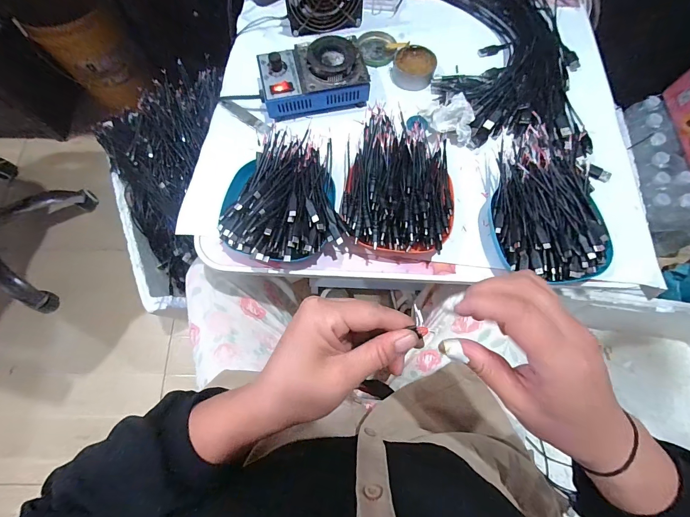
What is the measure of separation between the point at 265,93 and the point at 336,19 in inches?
7.74

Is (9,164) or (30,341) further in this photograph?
(9,164)

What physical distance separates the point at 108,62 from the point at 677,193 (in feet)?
5.252

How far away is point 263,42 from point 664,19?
3.116ft

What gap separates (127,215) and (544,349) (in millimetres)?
858

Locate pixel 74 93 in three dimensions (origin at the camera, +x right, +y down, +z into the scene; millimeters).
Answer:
(-878, -534, 1080)

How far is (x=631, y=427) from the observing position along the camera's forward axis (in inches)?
8.56

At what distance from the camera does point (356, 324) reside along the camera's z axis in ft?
0.730

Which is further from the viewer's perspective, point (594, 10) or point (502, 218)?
point (594, 10)

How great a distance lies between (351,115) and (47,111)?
3.766 ft

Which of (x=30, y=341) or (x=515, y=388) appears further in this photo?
(x=30, y=341)

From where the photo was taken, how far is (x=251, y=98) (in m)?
0.511

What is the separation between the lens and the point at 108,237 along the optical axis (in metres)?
1.140

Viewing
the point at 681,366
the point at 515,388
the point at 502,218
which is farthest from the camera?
the point at 681,366

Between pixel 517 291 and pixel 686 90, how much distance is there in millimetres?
1011

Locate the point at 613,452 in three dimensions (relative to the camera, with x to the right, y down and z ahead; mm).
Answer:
(168, 121, 208)

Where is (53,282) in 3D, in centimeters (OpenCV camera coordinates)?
(-88.6, 7.4, 101.3)

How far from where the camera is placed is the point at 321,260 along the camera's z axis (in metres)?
0.424

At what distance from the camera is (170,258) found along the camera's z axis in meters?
0.792

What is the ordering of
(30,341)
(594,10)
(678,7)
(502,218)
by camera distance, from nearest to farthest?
(502,218), (594,10), (678,7), (30,341)

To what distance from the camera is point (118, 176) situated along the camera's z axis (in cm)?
79.1

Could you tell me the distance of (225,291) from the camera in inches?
19.95

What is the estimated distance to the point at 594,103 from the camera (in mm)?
496
